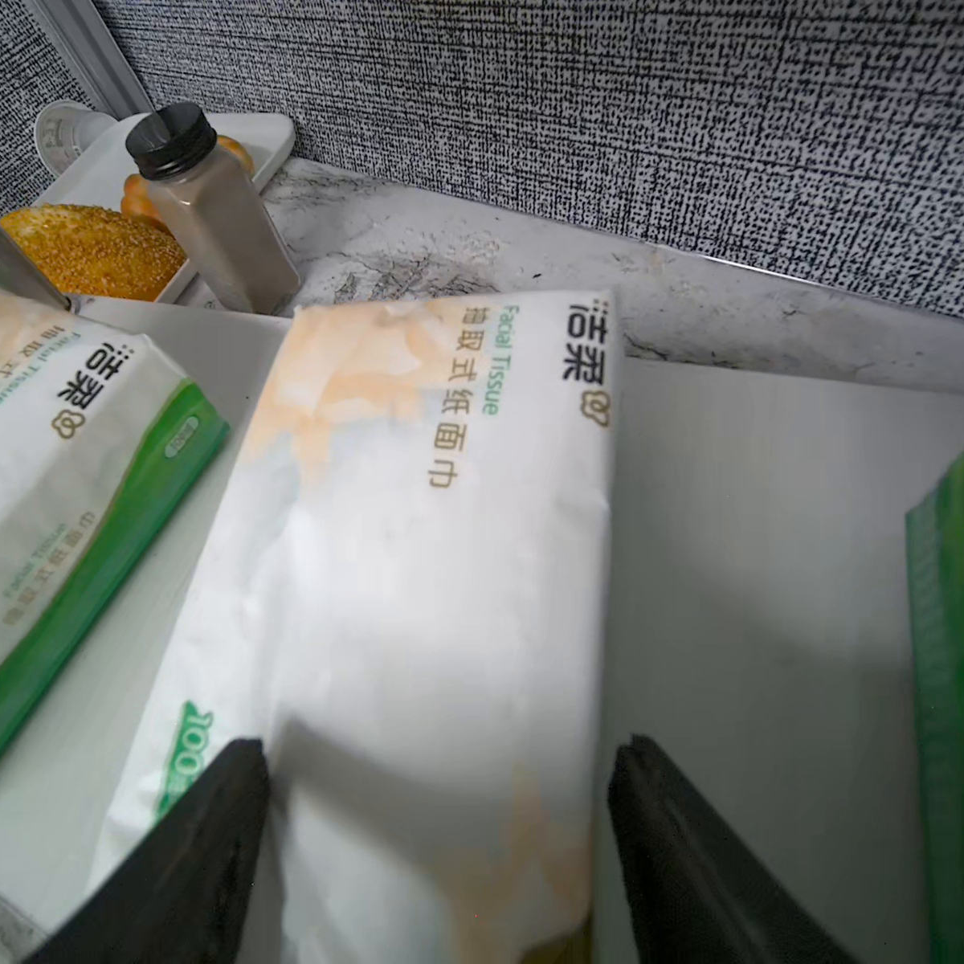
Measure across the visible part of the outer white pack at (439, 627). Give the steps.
Physical size ≈ 7.9 cm
Opposite edges: (181, 613), (602, 636)
Apparent size = √((602 − 181)² + (636 − 613)²) = 422 px
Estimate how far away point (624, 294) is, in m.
0.288
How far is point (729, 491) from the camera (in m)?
0.151
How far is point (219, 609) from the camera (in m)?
0.103
